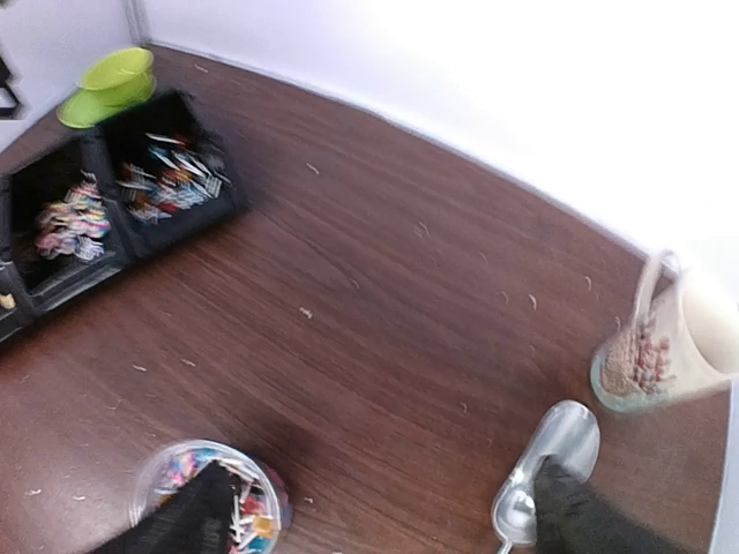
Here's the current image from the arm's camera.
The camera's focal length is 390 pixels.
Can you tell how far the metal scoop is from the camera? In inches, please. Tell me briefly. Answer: Close to 10.1 inches.
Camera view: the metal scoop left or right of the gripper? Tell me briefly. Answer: Right, no doubt.
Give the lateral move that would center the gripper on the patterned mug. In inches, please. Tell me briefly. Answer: That's 8.7 inches right.
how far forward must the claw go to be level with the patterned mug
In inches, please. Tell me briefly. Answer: About 4.9 inches, forward only.
